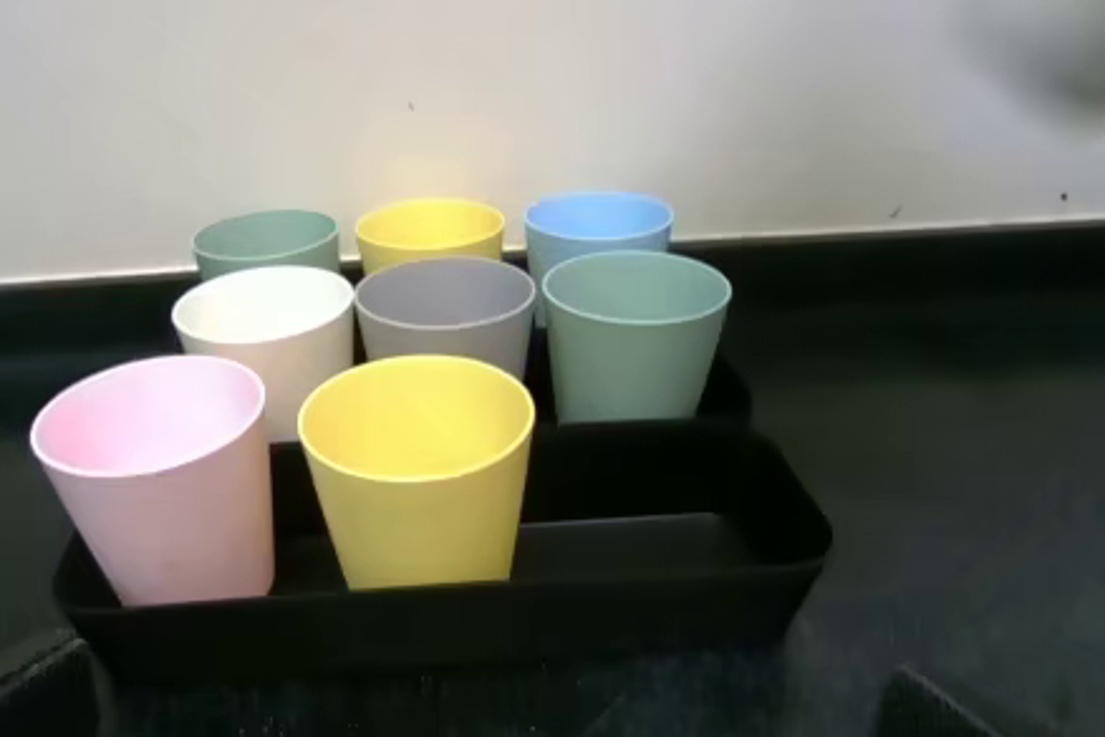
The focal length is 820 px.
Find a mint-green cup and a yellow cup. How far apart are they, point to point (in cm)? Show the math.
Mint-green cup: at (624, 326), depth ≈ 31.3 cm
Yellow cup: at (417, 420), depth ≈ 29.7 cm
Difference across the image ≈ 8.7 cm
Depth difference = 31.3 - 29.7 = 1.6 cm
Distance = √(difference across the image² + depth difference²) = √(8.7² + 1.6²) = 8.8 cm
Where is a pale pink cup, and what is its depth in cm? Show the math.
Pixel: (147, 432)
Opposite edges: (143, 360), (160, 602)
Size in the image = √((160 - 143)² + (602 - 360)²) = 243 px
True size ≈ 8.7 cm
Distance = focal length · true size / size in the image = 820 · 8.7 / 243 = 29.4 cm
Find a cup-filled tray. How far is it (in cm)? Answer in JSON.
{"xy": [674, 528], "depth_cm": 34.4}
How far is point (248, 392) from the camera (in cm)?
29.0
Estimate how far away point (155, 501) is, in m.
0.251
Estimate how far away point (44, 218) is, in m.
0.475
